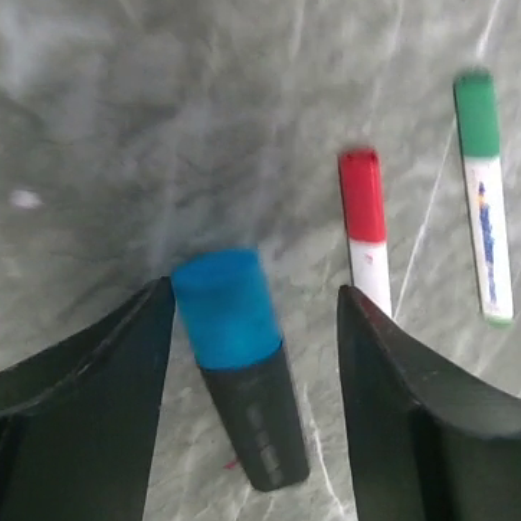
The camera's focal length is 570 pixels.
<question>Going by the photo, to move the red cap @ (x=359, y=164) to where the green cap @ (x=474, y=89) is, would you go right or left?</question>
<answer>right</answer>
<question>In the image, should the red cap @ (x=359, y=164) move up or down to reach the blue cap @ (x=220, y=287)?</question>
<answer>down</answer>
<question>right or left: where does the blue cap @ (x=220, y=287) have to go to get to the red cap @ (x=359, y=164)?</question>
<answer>right</answer>
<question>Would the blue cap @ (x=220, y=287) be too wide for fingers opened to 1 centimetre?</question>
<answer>yes</answer>
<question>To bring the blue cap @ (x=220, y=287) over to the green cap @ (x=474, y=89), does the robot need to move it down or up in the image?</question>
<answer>up</answer>
